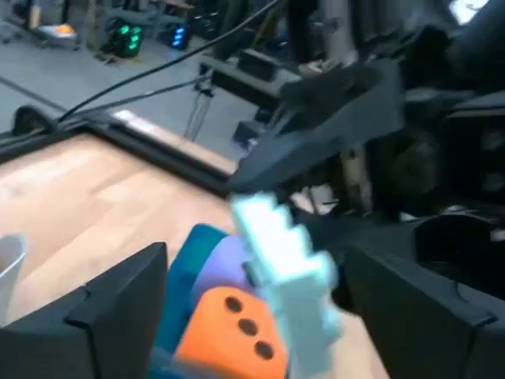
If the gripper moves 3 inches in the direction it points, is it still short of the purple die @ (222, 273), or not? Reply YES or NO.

YES

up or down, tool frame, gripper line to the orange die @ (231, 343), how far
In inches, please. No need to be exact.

Looks like 5 inches down.

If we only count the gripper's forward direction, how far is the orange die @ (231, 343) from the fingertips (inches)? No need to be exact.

4 inches from the fingertips.

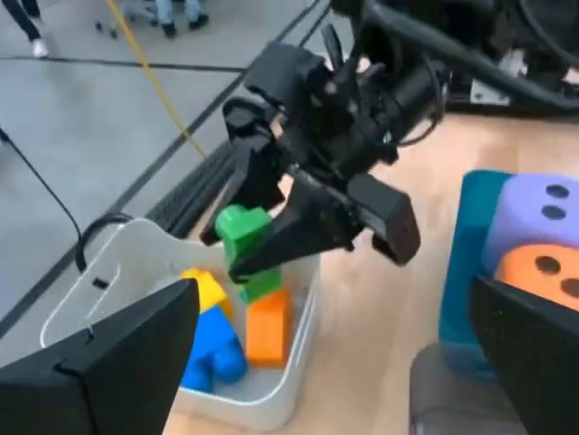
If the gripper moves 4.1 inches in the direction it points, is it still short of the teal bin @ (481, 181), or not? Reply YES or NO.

YES

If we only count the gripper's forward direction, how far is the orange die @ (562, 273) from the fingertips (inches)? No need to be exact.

6 inches from the fingertips.

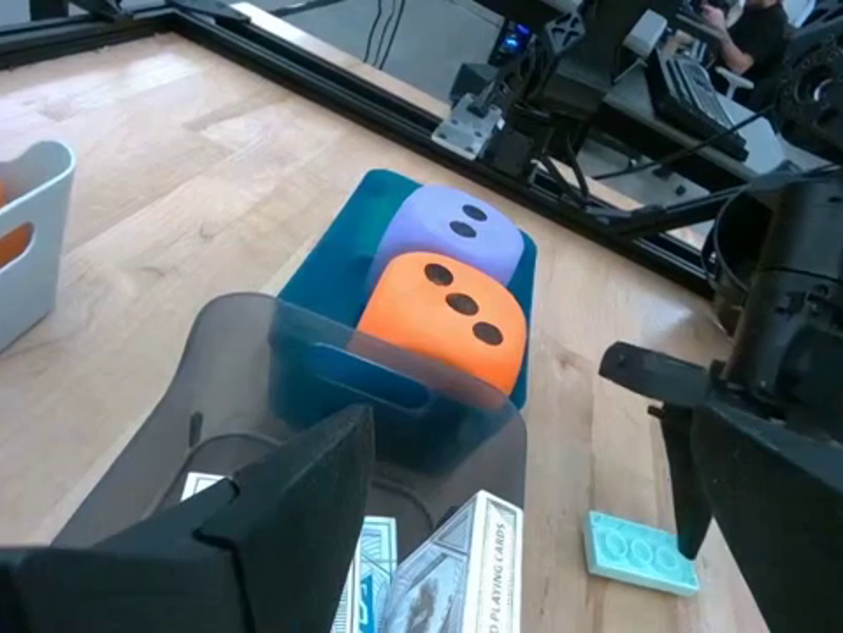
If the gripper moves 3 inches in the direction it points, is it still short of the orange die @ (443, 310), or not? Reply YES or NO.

YES

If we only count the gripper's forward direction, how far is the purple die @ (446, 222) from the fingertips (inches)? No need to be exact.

10 inches from the fingertips.

